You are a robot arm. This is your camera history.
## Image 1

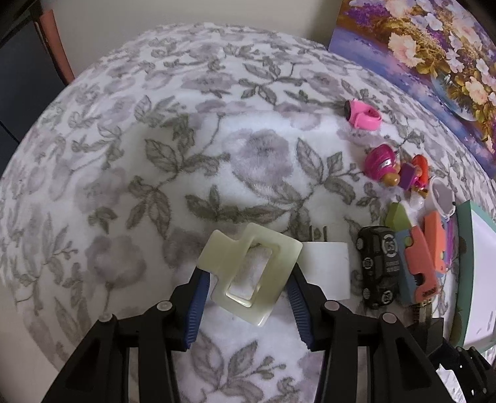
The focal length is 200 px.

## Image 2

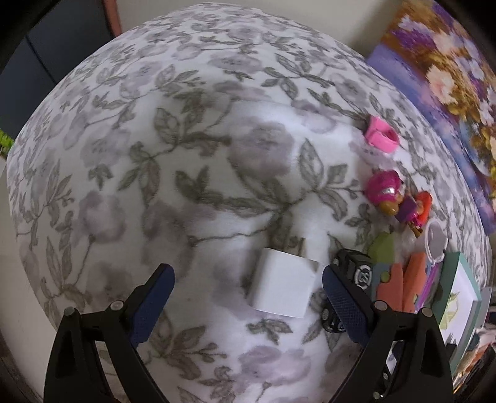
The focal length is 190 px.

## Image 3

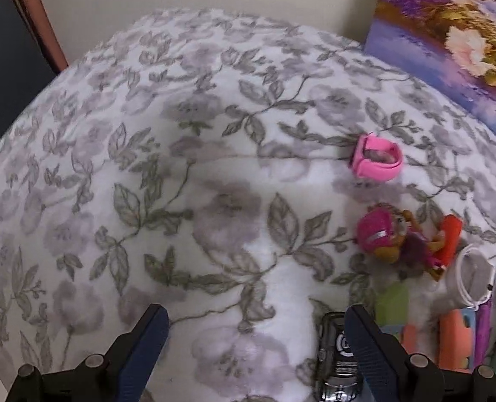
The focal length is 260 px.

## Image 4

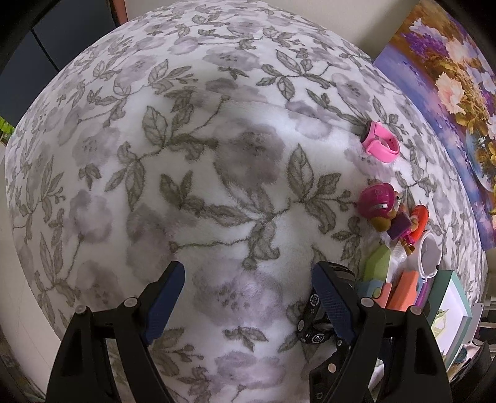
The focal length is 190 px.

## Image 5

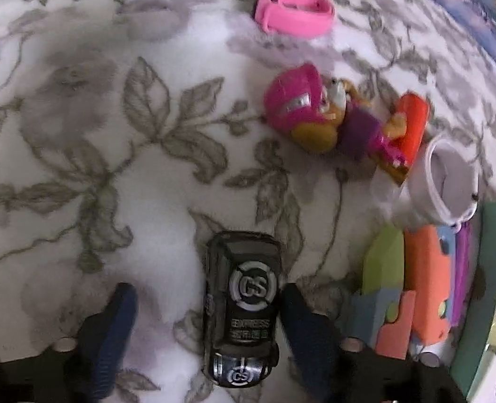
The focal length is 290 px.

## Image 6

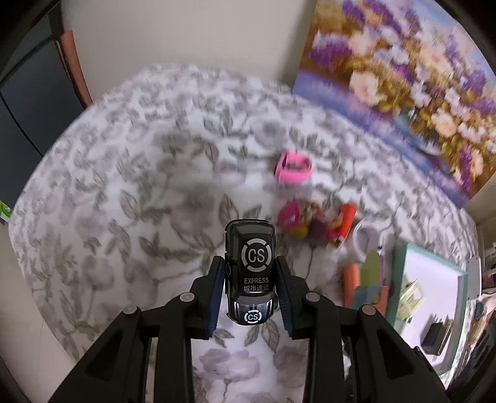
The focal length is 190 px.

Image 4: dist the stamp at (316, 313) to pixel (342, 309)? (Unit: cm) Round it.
About 6 centimetres.
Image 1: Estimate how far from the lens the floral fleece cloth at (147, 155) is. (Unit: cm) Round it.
About 18 centimetres.
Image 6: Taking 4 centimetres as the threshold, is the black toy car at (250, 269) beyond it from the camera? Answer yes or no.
Yes.
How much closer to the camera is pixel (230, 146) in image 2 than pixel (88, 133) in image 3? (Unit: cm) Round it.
12 centimetres.
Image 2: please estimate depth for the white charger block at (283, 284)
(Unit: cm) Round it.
About 12 centimetres.
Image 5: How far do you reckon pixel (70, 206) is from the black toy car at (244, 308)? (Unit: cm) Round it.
About 9 centimetres.
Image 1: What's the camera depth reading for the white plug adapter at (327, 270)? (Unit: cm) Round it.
About 12 centimetres.
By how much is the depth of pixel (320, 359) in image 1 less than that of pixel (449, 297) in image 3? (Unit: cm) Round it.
6 centimetres.
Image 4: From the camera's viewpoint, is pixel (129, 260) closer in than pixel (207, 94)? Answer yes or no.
Yes.
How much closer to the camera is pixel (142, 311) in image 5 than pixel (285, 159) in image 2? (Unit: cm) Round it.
4 centimetres.
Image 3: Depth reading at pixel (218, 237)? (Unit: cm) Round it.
About 21 centimetres.
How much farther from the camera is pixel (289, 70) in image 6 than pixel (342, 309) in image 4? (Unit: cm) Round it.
30 centimetres.
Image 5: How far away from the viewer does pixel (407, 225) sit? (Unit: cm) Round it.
About 16 centimetres.
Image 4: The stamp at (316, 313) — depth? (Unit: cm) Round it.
About 12 centimetres.
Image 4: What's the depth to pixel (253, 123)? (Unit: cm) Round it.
About 16 centimetres.
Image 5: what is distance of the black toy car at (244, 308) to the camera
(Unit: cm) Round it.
About 10 centimetres.
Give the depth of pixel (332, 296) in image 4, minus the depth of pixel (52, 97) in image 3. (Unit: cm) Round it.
-27 centimetres.
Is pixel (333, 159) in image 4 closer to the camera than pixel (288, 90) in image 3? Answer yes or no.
Yes.
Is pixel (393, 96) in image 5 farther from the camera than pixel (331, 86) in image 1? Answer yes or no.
No.
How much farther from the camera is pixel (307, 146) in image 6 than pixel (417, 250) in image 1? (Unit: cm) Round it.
17 centimetres.
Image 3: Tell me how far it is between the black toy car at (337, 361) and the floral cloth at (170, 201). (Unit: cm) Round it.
About 19 centimetres.
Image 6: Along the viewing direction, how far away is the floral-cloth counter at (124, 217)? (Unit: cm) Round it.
About 22 centimetres.
